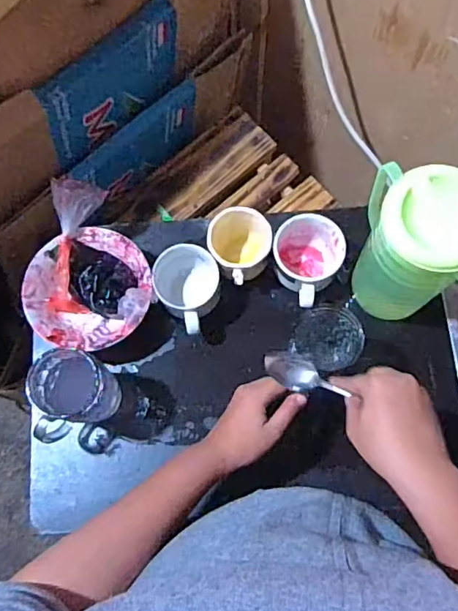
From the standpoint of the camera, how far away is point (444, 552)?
0.383 metres

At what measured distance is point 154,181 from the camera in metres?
0.900

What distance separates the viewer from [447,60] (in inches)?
30.17

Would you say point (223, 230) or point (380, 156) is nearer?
point (223, 230)

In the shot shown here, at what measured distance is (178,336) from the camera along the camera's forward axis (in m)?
0.689

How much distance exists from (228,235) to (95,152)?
23.1cm

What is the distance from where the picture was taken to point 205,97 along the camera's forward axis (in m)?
0.886

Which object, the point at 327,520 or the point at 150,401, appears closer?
the point at 327,520

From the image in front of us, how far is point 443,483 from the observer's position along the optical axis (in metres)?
0.397

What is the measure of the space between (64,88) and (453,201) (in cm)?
48.8

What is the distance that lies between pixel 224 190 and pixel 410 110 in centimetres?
32.9

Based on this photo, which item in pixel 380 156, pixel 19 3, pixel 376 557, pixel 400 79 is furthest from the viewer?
pixel 380 156

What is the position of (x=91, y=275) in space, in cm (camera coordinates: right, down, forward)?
(-17.6, -3.7, 68.2)

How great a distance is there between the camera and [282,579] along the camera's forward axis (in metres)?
0.280

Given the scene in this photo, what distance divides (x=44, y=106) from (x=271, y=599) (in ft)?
2.048

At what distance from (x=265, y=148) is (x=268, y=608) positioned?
76.6 cm

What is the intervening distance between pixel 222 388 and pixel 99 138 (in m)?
0.394

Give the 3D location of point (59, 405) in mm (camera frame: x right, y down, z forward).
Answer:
(-189, 113, 587)

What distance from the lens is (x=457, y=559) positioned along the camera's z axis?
37.7cm

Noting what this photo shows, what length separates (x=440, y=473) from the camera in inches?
15.76

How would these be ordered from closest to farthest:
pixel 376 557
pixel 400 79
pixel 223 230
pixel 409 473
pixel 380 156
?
pixel 376 557
pixel 409 473
pixel 223 230
pixel 400 79
pixel 380 156

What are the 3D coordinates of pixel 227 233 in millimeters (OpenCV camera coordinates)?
(-2, -96, 718)

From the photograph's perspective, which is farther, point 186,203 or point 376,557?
point 186,203
